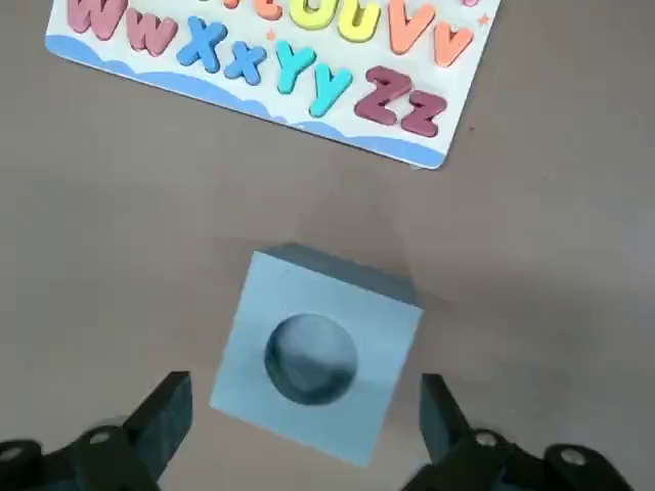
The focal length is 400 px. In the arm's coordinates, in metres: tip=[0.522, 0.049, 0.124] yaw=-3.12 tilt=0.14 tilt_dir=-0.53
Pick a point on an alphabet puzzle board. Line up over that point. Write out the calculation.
Alphabet puzzle board: pixel (372, 76)
Going straight down, the gripper lands at: (328, 340)
Offset right in the image ≈ 0.021 m
Offset up in the image ≈ 0.160 m
Image right, in the arm's axes = (cos(yaw), sin(yaw)) = (cos(-3.12), sin(-3.12)) = (-1.000, -0.022)
Image up, in the arm's axes = (-sin(yaw), cos(yaw)) = (0.022, -1.000)
Move = offset right · image right + offset up · image up = 0.021 · (-1.000, -0.022) + 0.160 · (0.022, -1.000) = (-0.017, -0.160) m
Target = tip + move = (0.522, 0.049) + (-0.017, -0.160) = (0.505, -0.111) m
Length of the move = √((-0.017)² + (-0.160)²) = 0.161 m
Already lined up (within 0.02 m)? 0.161 ≥ 0.02, so no
